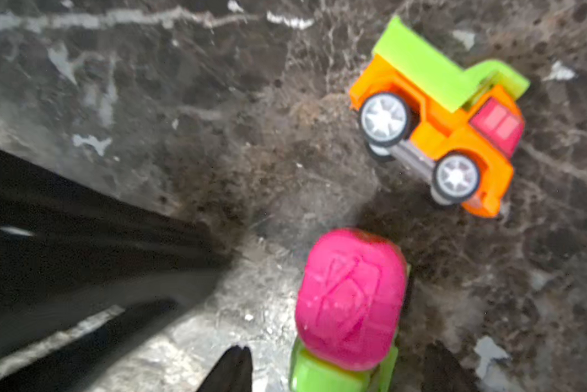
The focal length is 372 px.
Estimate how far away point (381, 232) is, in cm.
12.0
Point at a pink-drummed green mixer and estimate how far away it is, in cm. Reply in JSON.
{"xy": [349, 300], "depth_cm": 8.6}
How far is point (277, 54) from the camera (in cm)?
13.1
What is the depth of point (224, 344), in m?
0.131
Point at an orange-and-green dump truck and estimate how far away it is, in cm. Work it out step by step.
Location: (438, 118)
Opposite edges: (355, 82), (514, 151)
Size in pixels = sqrt((514 - 355)^2 + (151 - 82)^2) = 173 px
True size: about 4.3 cm
Depth = focal length * true size / size in pixels = 372 * 4.3 / 173 = 9.2 cm
